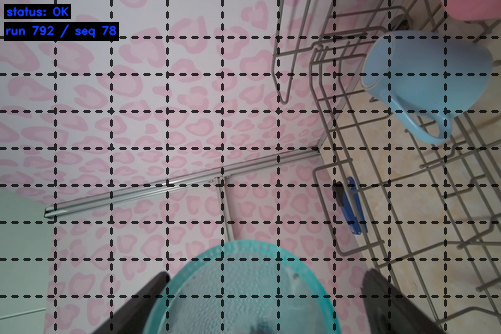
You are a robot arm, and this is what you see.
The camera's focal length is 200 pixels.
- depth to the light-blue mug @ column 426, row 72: 20.8 cm
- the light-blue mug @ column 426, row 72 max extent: 12.1 cm
